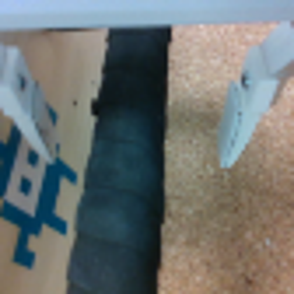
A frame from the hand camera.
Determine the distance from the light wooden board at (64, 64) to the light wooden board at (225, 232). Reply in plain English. Straight-line distance, the light wooden board at (64, 64) to the light wooden board at (225, 232): 16.0 cm.
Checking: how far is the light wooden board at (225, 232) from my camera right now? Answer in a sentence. The light wooden board at (225, 232) sits 26.4 cm from the camera.
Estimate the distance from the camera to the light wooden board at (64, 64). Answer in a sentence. The estimated depth of the light wooden board at (64, 64) from the camera is 24.1 cm.
